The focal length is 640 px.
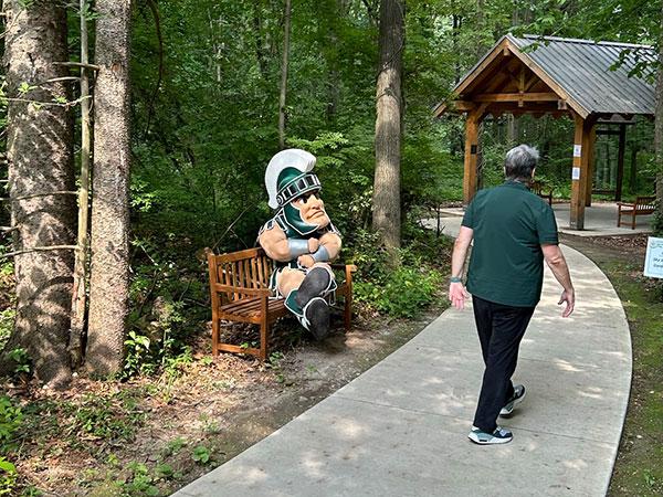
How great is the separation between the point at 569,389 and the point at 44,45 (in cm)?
497

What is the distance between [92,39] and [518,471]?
607cm

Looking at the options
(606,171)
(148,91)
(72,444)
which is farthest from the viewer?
(606,171)

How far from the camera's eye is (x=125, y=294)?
16.8 feet

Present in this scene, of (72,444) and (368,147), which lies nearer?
(72,444)

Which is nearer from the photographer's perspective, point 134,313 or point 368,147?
point 134,313

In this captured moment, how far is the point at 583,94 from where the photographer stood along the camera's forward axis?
14.6m

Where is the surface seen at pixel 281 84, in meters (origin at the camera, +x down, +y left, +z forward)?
(-2.25, 0.69, 8.79)

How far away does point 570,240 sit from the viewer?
46.7 ft

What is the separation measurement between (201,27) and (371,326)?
619 centimetres

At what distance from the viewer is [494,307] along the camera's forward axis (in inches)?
167

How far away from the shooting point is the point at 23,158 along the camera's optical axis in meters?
4.79

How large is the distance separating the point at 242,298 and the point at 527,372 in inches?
111

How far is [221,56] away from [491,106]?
8.81m

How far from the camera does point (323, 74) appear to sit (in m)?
10.5

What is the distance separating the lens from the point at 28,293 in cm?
491

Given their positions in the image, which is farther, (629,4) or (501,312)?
(629,4)

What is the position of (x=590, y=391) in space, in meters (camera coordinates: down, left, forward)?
(1.16, -2.10, 5.29)

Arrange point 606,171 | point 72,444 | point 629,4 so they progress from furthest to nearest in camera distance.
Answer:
point 606,171 → point 629,4 → point 72,444

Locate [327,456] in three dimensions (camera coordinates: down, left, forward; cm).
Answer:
(132, 3, 406)

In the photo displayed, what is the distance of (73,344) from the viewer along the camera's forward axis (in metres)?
5.08

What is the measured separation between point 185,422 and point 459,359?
2681 millimetres

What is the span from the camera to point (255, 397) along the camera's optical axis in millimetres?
5223
